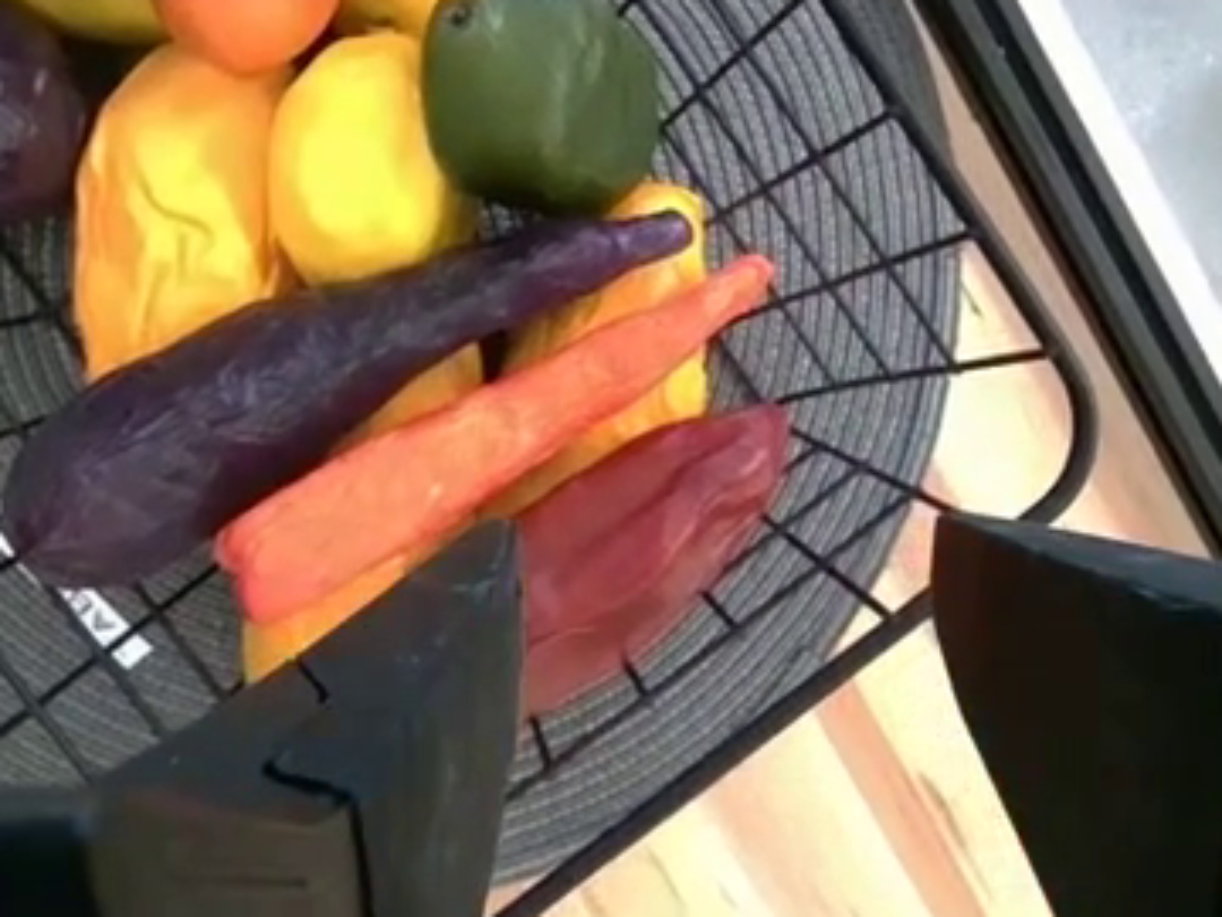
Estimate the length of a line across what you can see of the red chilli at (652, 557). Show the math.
Actual size ~ 4.2 cm
Edge pixels: (581, 473), (693, 605)
Size in pixels = sqrt((693 - 581)**2 + (605 - 473)**2) = 173 px
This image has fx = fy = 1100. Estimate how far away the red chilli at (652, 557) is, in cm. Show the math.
Distance from the camera = focal length * actual size / size in pixels = 1100 * 4.2 / 173 = 26.7 cm
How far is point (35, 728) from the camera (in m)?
0.308
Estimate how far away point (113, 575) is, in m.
0.238
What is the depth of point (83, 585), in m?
0.238
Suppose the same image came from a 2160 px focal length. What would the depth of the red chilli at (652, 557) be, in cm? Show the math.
Distance from the camera = focal length * actual size / size in pixels = 2160 * 4.2 / 173 = 52.4 cm
